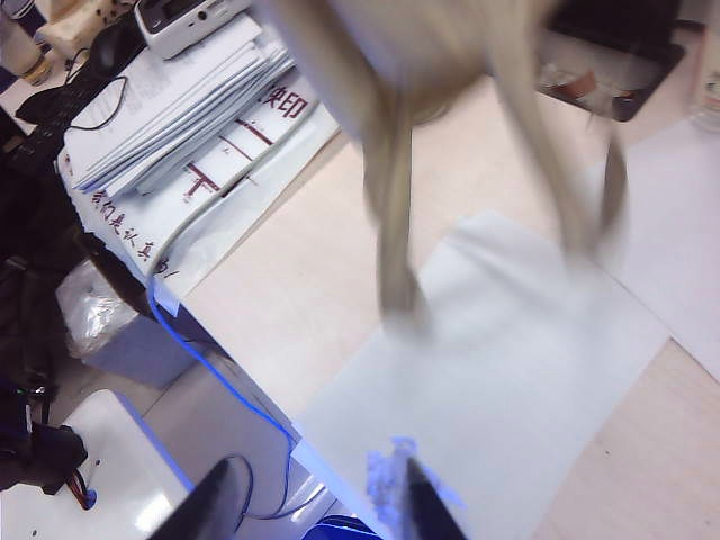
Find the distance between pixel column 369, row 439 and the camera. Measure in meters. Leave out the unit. 0.472
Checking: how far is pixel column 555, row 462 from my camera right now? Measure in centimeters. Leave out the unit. 41.2
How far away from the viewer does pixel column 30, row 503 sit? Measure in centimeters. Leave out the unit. 58.7
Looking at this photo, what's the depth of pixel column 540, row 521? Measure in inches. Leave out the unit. 15.7
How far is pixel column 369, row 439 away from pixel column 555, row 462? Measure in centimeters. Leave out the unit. 16.0
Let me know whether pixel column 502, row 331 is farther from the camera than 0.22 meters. yes
